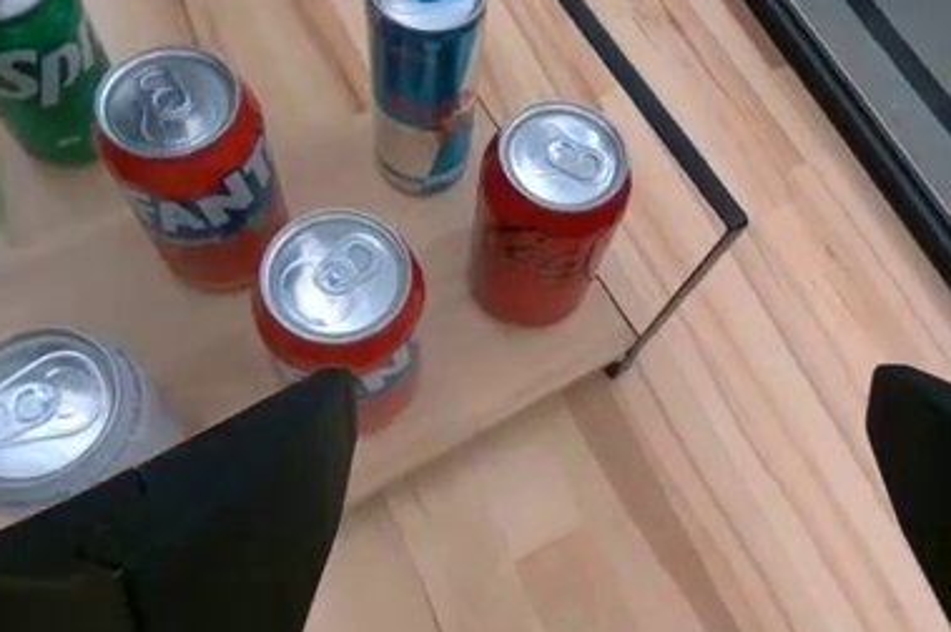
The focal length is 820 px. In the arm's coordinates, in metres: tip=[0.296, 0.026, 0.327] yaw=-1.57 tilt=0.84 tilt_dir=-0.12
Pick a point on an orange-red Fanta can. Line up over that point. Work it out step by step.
Orange-red Fanta can: pixel (191, 164)
Going straight down, the gripper lands at: (474, 598)
Error right in the picture: about -0.127 m
Error up in the picture: about 0.143 m
Picture right, in the arm's axes = (cos(yaw), sin(yaw)) = (cos(-1.57), sin(-1.57)) = (0.001, -1.000)
Picture up, in the arm's axes = (-sin(yaw), cos(yaw)) = (1.000, 0.001)
Move = error right * picture right + error up * picture up = -0.127 * (0.001, -1.000) + 0.143 * (1.000, 0.001) = (0.143, 0.127) m
Goal = tip + move = (0.296, 0.026) + (0.143, 0.127) = (0.439, 0.153) m
Length of the move = sqrt(0.143^2 + 0.127^2) = 0.191 m
Lined up before moving (within 0.02 m)? 0.191 >= 0.02, so no
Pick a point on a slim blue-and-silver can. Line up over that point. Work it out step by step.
Slim blue-and-silver can: pixel (420, 63)
Going straight down, the gripper lands at: (474, 598)
Error right in the picture: about -0.043 m
Error up in the picture: about 0.209 m
Picture right, in the arm's axes = (cos(yaw), sin(yaw)) = (cos(-1.57), sin(-1.57)) = (0.001, -1.000)
Picture up, in the arm's axes = (-sin(yaw), cos(yaw)) = (1.000, 0.001)
Move = error right * picture right + error up * picture up = -0.043 * (0.001, -1.000) + 0.209 * (1.000, 0.001) = (0.209, 0.043) m
Goal = tip + move = (0.296, 0.026) + (0.209, 0.043) = (0.505, 0.069) m
Length of the move = sqrt(0.209^2 + 0.043^2) = 0.213 m
Lined up before moving (within 0.02 m)? 0.213 >= 0.02, so no
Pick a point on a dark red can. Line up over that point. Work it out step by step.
Dark red can: pixel (550, 211)
Going straight down, the gripper lands at: (474, 598)
Error right in the picture: about 0.015 m
Error up in the picture: about 0.133 m
Picture right, in the arm's axes = (cos(yaw), sin(yaw)) = (cos(-1.57), sin(-1.57)) = (0.001, -1.000)
Picture up, in the arm's axes = (-sin(yaw), cos(yaw)) = (1.000, 0.001)
Move = error right * picture right + error up * picture up = 0.015 * (0.001, -1.000) + 0.133 * (1.000, 0.001) = (0.133, -0.015) m
Goal = tip + move = (0.296, 0.026) + (0.133, -0.015) = (0.429, 0.011) m
Length of the move = sqrt(0.133^2 + (-0.015)^2) = 0.134 m
Lined up before moving (within 0.02 m)? 0.134 >= 0.02, so no
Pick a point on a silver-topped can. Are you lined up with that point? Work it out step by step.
Silver-topped can: pixel (36, 425)
Going straight down, the gripper lands at: (474, 598)
Error right in the picture: about -0.155 m
Error up in the picture: about 0.037 m
Picture right, in the arm's axes = (cos(yaw), sin(yaw)) = (cos(-1.57), sin(-1.57)) = (0.001, -1.000)
Picture up, in the arm's axes = (-sin(yaw), cos(yaw)) = (1.000, 0.001)
Move = error right * picture right + error up * picture up = -0.155 * (0.001, -1.000) + 0.037 * (1.000, 0.001) = (0.037, 0.155) m
Goal = tip + move = (0.296, 0.026) + (0.037, 0.155) = (0.333, 0.181) m
Length of the move = sqrt(0.037^2 + 0.155^2) = 0.159 m
Lined up (within 0.02 m)? 0.159 >= 0.02, so no
